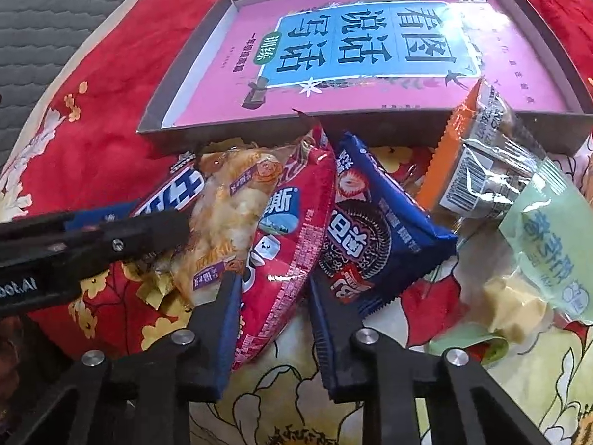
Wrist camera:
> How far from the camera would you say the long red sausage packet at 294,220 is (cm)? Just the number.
11
